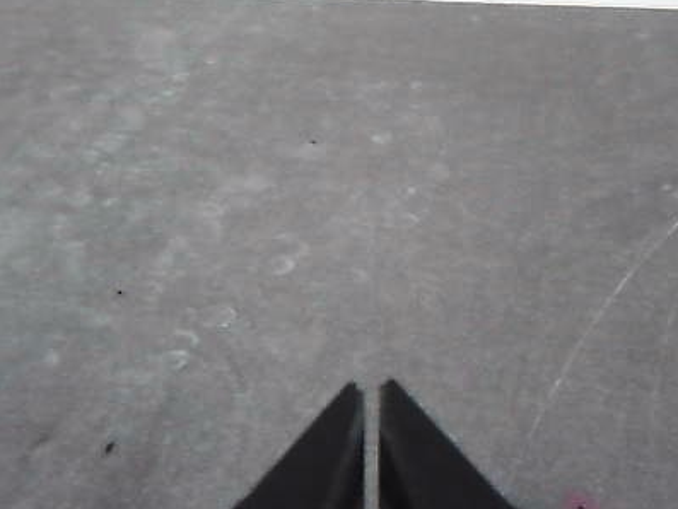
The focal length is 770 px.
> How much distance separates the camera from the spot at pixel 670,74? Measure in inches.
21.7 inches.
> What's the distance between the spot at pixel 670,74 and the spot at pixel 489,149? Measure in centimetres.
19.0 centimetres.
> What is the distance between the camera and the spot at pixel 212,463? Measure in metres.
0.267 metres.
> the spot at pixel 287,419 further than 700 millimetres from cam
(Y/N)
N.
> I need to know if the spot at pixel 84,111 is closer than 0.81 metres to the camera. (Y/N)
Y.
